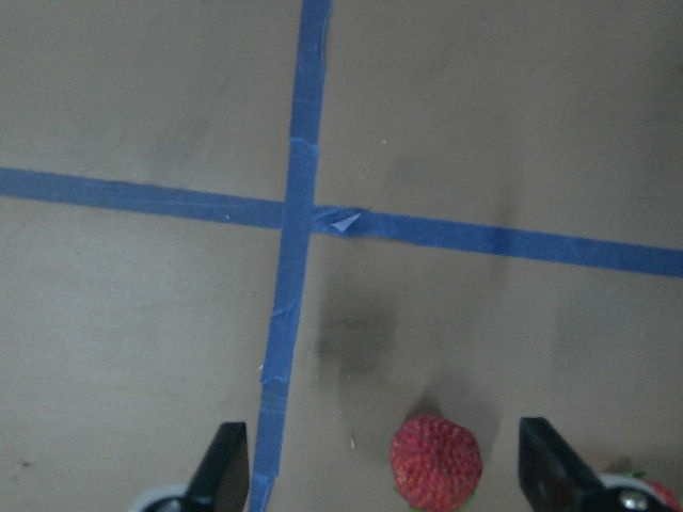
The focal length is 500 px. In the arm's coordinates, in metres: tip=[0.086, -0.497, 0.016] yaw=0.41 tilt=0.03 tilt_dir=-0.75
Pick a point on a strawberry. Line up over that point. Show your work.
Strawberry: at (434, 452)
Going straight down, the gripper lands at: (375, 401)
Gap right in the image ≈ 0.019 m
Gap up in the image ≈ -0.007 m
Image right, in the arm's axes = (cos(yaw), sin(yaw)) = (cos(0.41), sin(0.41)) = (0.917, 0.399)
Image up, in the arm's axes = (-sin(yaw), cos(yaw)) = (-0.399, 0.917)
Move = gap right × image right + gap up × image up = 0.019 × (0.917, 0.399) + (-0.007) × (-0.399, 0.917) = (0.020, 0.001) m
Goal = tip + move = (0.086, -0.497) + (0.020, 0.001) = (0.106, -0.496) m
Length of the move = √(0.020² + 0.001²) = 0.02002 m
Lined up before the move (within 0.02 m)? 0.02002 ≥ 0.02, so no
